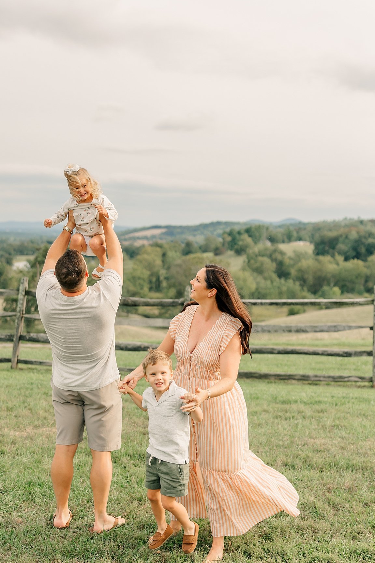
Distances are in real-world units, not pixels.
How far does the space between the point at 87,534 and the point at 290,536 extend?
1.45 meters

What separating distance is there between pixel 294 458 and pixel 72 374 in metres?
2.72

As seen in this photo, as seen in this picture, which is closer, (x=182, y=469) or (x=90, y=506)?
(x=182, y=469)

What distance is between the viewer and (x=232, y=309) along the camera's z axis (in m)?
3.50

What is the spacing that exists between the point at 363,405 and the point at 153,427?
4999 millimetres

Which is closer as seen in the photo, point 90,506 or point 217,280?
point 217,280

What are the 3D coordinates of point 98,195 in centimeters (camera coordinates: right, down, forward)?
(-63, -61, 369)

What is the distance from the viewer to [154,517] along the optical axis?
4.00 m

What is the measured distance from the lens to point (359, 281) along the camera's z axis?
3038 inches

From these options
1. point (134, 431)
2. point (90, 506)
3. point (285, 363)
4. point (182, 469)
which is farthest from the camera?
point (285, 363)

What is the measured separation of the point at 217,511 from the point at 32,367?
7842 mm

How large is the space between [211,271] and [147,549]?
6.35ft

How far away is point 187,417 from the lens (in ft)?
10.9

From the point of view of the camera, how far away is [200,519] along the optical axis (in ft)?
13.5

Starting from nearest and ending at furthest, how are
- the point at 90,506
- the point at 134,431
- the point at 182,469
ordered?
the point at 182,469 → the point at 90,506 → the point at 134,431

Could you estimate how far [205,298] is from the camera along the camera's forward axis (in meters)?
3.54

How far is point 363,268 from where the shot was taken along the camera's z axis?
3073 inches

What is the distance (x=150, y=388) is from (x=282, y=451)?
2593 mm

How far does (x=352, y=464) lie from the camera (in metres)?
5.04

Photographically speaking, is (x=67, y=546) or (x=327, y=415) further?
(x=327, y=415)

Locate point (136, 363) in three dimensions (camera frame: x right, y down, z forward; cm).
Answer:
(-122, 196, 1255)

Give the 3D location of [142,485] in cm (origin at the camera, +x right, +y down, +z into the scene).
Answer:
(-39, 177, 454)

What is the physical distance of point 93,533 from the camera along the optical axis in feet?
12.2
